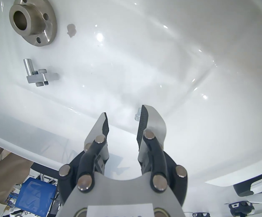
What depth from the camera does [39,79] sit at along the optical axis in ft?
0.465

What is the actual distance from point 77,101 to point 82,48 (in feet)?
0.316

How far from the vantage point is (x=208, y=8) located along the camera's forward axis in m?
0.096

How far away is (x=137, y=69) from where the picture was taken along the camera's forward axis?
141 millimetres

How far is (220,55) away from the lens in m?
0.121

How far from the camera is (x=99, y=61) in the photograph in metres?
0.139

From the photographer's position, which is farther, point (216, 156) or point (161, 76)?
point (216, 156)

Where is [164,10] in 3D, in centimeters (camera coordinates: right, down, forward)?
(3.5, -10.1, 9.9)

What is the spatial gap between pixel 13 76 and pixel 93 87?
0.154 meters

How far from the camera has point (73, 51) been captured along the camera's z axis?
132 millimetres

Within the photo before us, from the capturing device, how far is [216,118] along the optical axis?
17.8 cm

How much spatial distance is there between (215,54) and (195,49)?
2.6 cm

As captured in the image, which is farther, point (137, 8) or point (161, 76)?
point (161, 76)

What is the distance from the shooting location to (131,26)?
11.0cm

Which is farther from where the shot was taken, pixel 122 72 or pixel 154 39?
pixel 122 72

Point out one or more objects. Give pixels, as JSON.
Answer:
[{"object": "small silver bolt", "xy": [137, 115]}]

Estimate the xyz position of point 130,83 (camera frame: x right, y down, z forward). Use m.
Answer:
(-0.003, -0.037, 0.156)

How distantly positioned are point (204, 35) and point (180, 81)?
0.195ft
